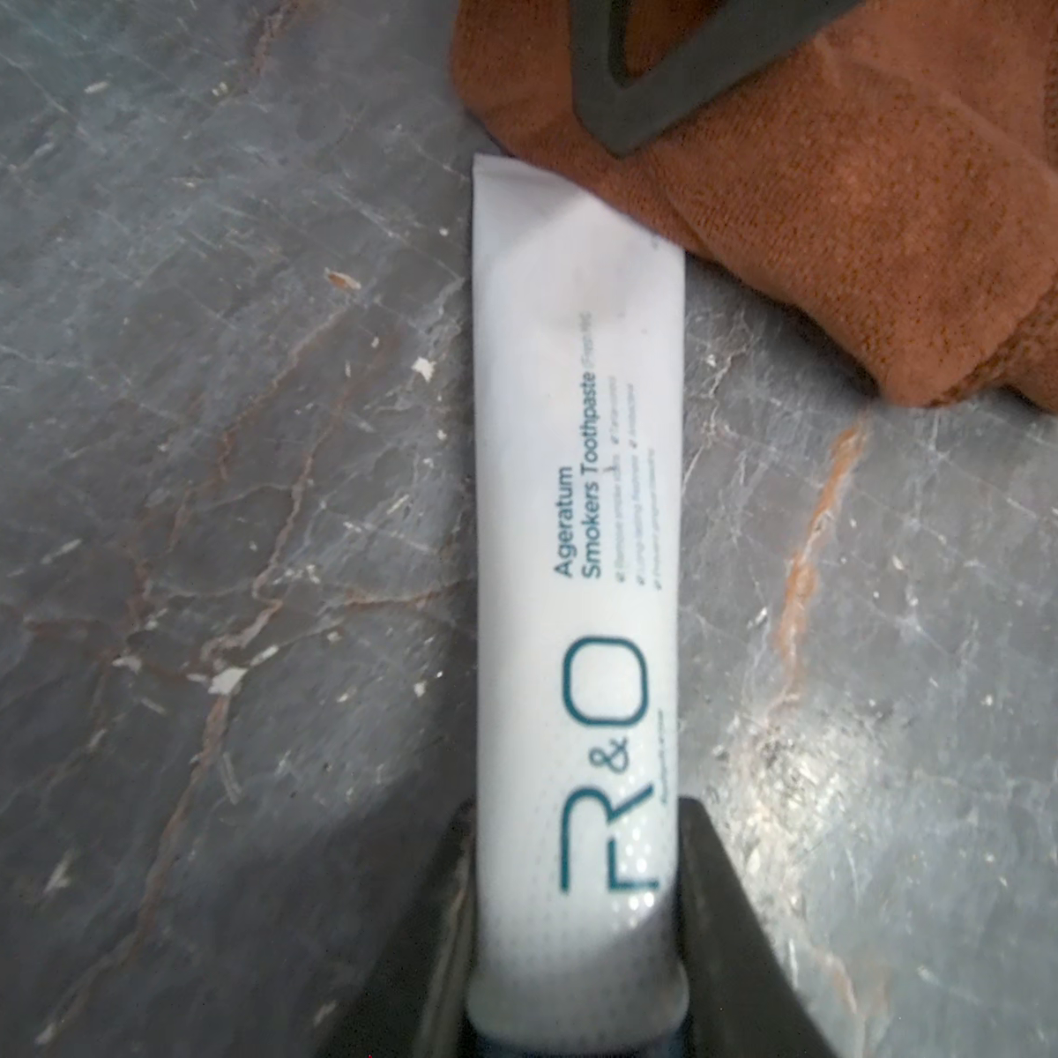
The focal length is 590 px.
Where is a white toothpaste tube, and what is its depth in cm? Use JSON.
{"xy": [578, 986], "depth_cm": 7.0}
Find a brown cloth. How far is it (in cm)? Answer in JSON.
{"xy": [907, 182], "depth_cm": 10.8}
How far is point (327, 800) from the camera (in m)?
0.096
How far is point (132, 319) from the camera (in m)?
0.113
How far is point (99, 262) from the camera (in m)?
0.115
